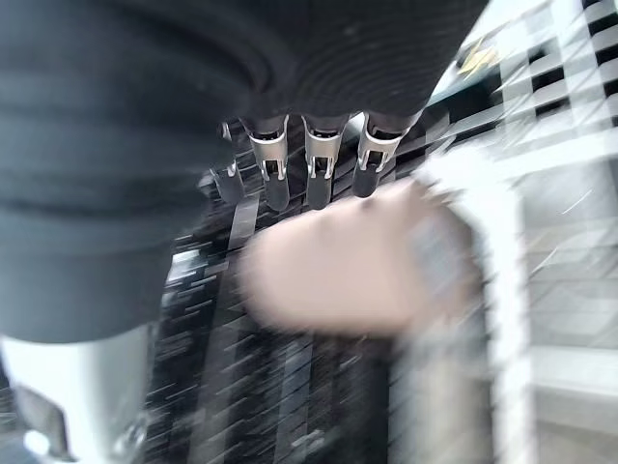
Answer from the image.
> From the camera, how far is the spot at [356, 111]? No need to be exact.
8cm.
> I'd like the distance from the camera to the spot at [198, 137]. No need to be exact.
6cm.
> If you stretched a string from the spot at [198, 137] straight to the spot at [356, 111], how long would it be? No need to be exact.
4cm.
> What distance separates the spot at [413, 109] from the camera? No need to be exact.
8cm.
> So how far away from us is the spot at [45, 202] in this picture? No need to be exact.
6cm.
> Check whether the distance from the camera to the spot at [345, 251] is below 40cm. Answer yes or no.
Yes.
